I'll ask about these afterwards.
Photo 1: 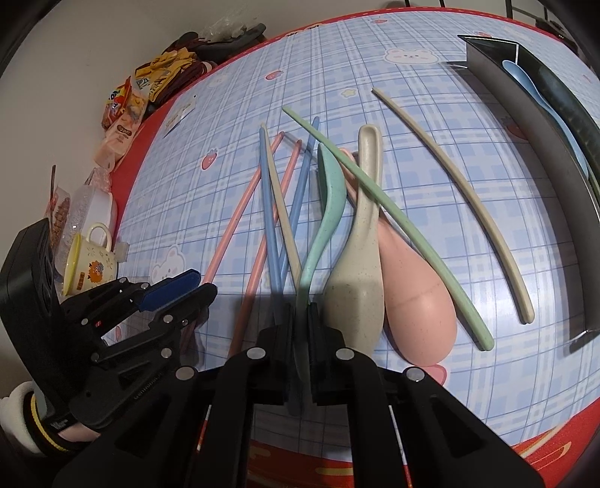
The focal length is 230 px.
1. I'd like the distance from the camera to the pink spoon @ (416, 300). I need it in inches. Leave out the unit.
3.9
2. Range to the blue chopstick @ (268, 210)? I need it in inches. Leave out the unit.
7.0
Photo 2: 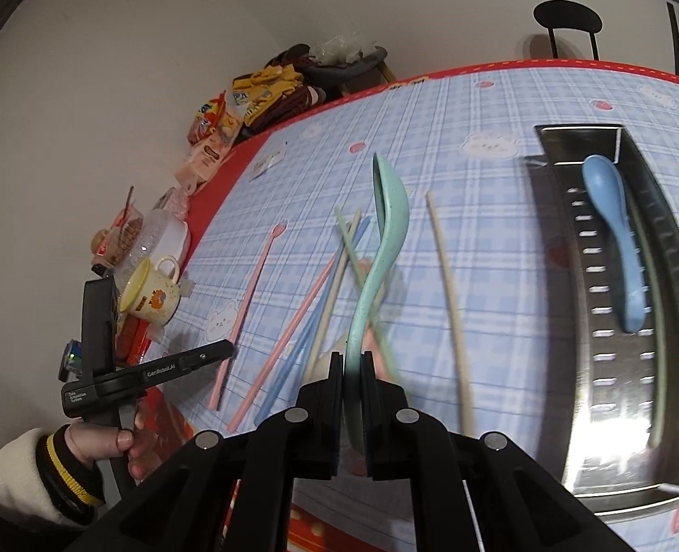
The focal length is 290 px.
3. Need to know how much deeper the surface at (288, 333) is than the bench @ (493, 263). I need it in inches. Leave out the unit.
2.7
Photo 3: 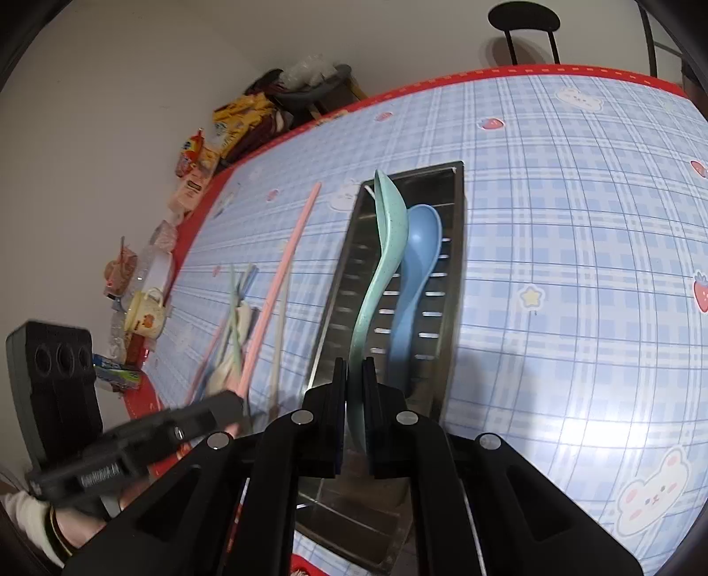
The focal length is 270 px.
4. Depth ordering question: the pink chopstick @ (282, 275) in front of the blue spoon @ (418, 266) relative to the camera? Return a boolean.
false
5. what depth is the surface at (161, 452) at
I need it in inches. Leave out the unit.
3.6
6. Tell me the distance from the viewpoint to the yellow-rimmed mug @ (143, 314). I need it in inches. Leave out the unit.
18.0
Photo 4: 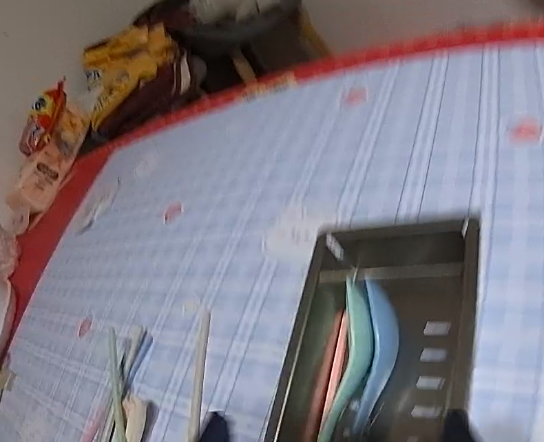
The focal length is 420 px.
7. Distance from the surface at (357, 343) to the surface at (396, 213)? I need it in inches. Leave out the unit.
4.2
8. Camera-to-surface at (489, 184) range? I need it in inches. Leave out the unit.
10.1
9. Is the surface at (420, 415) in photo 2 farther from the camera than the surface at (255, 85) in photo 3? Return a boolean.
false
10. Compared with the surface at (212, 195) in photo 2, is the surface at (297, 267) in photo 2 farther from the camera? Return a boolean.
false
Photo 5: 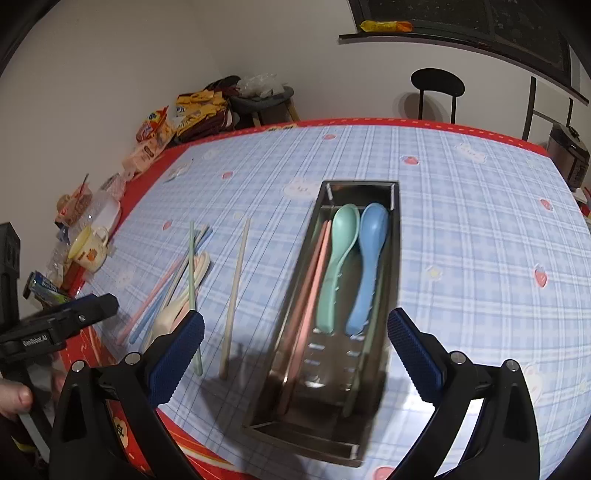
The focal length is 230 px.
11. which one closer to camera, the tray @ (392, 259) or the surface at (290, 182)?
tray @ (392, 259)
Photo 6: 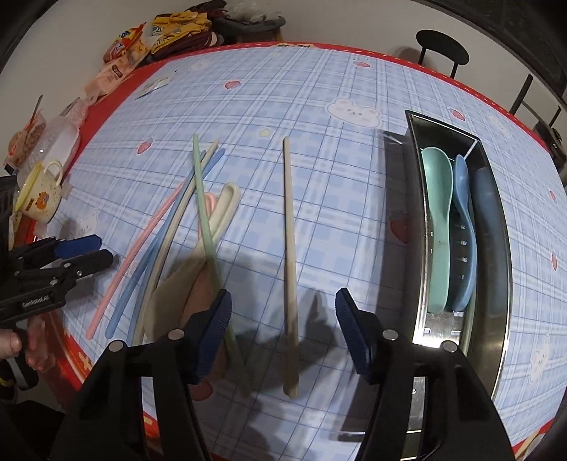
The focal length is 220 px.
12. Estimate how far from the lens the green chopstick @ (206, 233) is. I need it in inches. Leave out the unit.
6.1
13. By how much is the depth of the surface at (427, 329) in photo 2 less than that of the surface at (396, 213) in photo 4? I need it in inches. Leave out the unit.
3.3
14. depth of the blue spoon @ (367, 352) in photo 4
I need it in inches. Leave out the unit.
8.3
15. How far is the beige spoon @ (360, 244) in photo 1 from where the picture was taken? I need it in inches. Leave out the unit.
4.9
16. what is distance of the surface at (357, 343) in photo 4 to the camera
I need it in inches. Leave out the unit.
8.5
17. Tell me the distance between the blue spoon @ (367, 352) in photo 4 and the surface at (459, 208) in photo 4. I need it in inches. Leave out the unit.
4.6
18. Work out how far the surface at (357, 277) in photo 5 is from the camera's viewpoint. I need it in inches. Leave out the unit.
9.1
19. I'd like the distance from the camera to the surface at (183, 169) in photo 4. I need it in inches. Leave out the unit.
20.3
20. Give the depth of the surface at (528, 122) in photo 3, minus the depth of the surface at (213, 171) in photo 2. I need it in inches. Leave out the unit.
-21.3
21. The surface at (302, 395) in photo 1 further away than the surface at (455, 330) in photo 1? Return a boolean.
true
